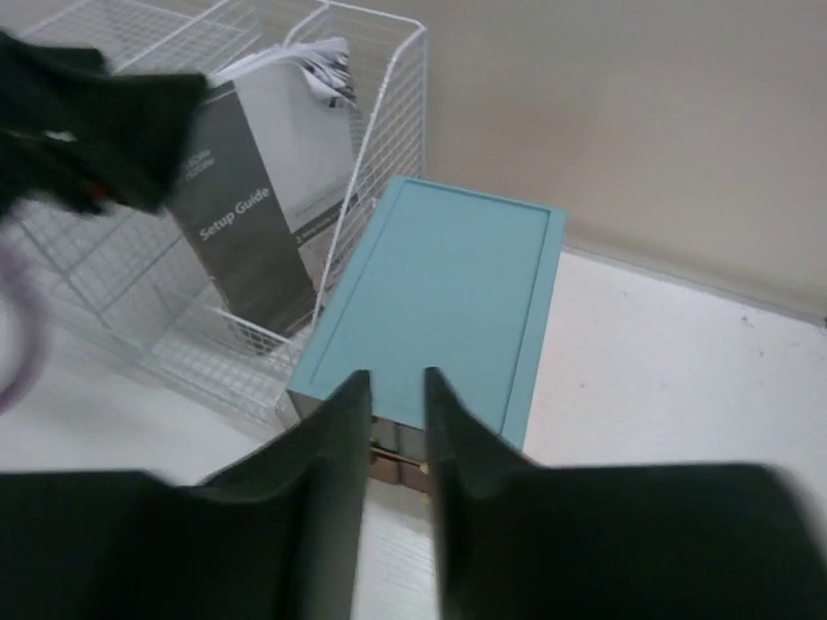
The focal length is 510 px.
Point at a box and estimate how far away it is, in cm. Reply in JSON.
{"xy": [446, 292], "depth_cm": 39.6}
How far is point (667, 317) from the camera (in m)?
0.563
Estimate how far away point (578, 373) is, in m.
0.522
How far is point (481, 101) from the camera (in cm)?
53.4
